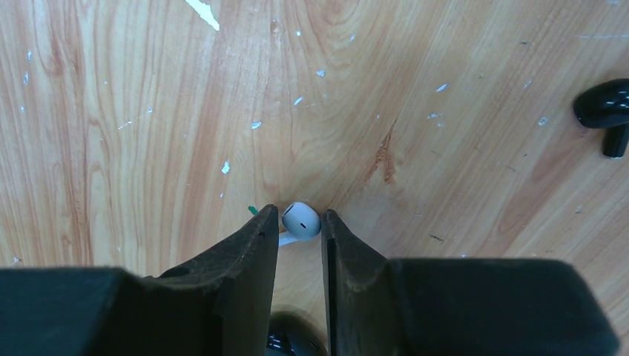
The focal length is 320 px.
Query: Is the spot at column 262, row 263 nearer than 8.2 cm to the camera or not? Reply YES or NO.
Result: NO
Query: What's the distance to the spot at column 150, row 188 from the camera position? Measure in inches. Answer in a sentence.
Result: Relative to the camera, the spot at column 150, row 188 sits at a depth of 6.2 in.
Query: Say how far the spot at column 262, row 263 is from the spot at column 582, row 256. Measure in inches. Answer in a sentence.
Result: Measured in 3D, the distance from the spot at column 262, row 263 to the spot at column 582, row 256 is 5.7 in.
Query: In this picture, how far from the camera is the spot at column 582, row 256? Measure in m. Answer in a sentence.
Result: The distance from the camera to the spot at column 582, row 256 is 0.144 m.
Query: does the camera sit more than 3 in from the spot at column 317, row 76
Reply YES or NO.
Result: YES
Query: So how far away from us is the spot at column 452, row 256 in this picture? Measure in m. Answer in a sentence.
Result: The z-distance from the camera to the spot at column 452, row 256 is 0.153 m.
